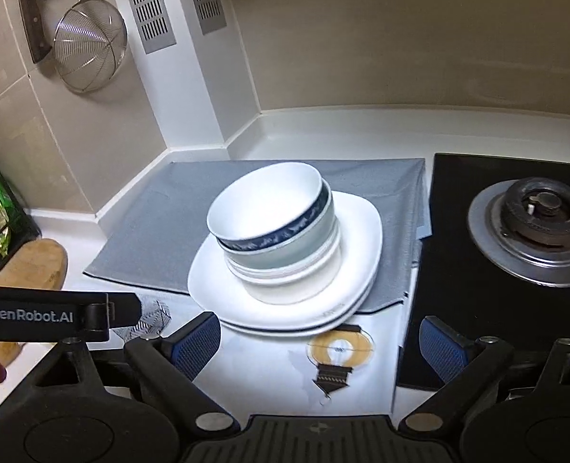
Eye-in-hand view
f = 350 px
Measured from the camera, the spot at 498,36 is 50 cm away.
The spot at 397,238 lies at roughly 42 cm from the camera.
The spot at 73,367 lies at roughly 8 cm from the camera.
The extra depth of the spot at 160,150 over the spot at 537,236 is 42 cm.
The camera sees the spot at 161,409 at a depth of 7 cm.
From where the picture was taken, the spot at 252,8 is about 63 cm away.
The spot at 73,367 and the spot at 498,36 sit about 74 cm from each other.
